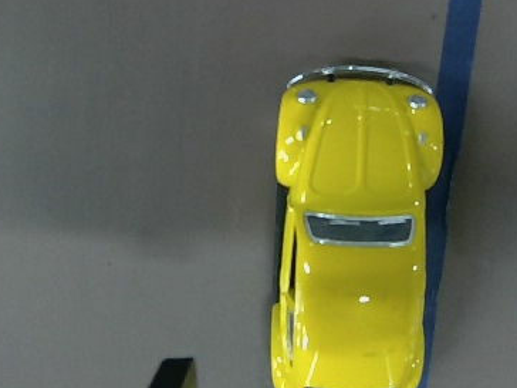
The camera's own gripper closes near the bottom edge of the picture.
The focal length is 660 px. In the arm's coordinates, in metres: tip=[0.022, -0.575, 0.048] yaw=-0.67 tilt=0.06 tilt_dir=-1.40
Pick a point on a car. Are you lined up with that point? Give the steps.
Car: at (360, 130)
Where the gripper would land: (367, 343)
Offset right in the picture ≈ 0.000 m
Offset up in the picture ≈ 0.058 m
Picture right, in the arm's axes = (cos(yaw), sin(yaw)) = (cos(-0.67), sin(-0.67)) = (0.784, -0.621)
Picture up, in the arm's axes = (-sin(yaw), cos(yaw)) = (0.621, 0.784)
Move = offset right × picture right + offset up × picture up = 0.000 × (0.784, -0.621) + 0.058 × (0.621, 0.784) = (0.036, 0.045) m
New position = tip + move = (0.022, -0.575) + (0.036, 0.045) = (0.058, -0.530) m
Length of the move = √(0.036² + 0.045²) = 0.058 m
Lined up (within 0.02 m)? 0.058 ≥ 0.02, so no
